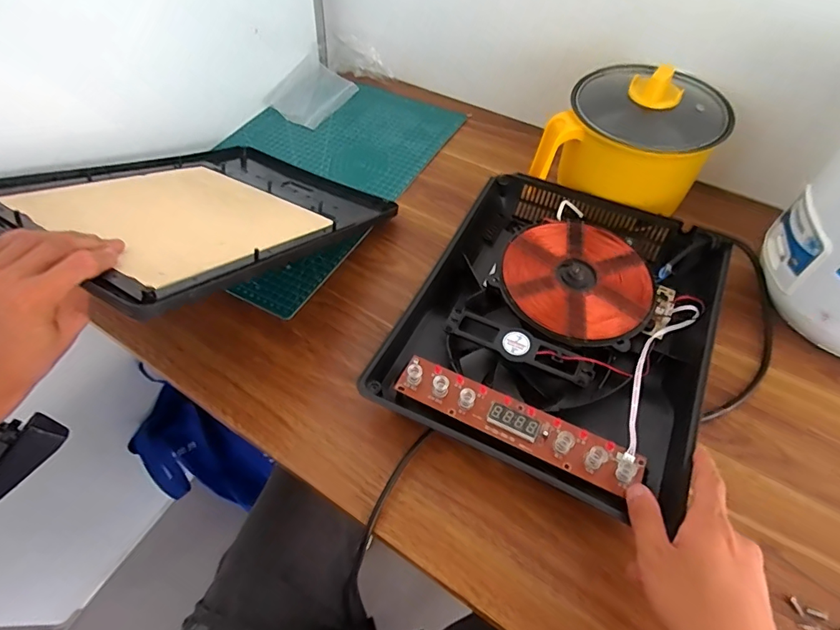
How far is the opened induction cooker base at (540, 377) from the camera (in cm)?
47.3
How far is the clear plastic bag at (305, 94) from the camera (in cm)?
76.2
